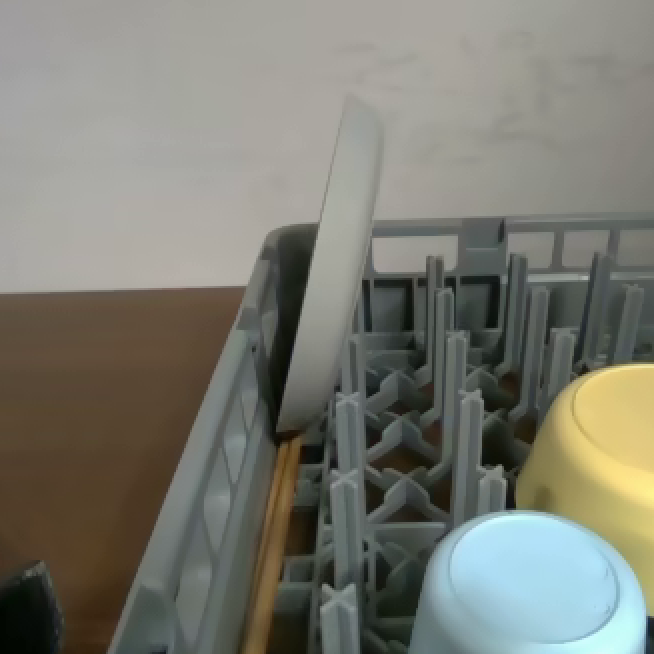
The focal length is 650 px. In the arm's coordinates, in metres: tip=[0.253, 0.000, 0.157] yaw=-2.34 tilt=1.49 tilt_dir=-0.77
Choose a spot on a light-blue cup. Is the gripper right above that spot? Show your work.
Light-blue cup: at (527, 639)
Where the gripper would land: below the picture
Offset right in the picture ~ 0.036 m
Offset up in the picture ~ 0.035 m
Picture right, in the arm's axes = (cos(yaw), sin(yaw)) = (cos(-2.34), sin(-2.34)) = (-0.696, -0.718)
Picture up, in the arm's axes = (-sin(yaw), cos(yaw)) = (0.718, -0.696)
Move = offset right * picture right + offset up * picture up = 0.036 * (-0.696, -0.718) + 0.035 * (0.718, -0.696) = (0.000, -0.050) m
Target = tip + move = (0.253, 0.000) + (0.000, -0.050) = (0.253, -0.050) m
Distance to move = sqrt(0.000**2 + (-0.050)**2) = 0.050 m
Lined up (within 0.02 m)? 0.050 >= 0.02, so no
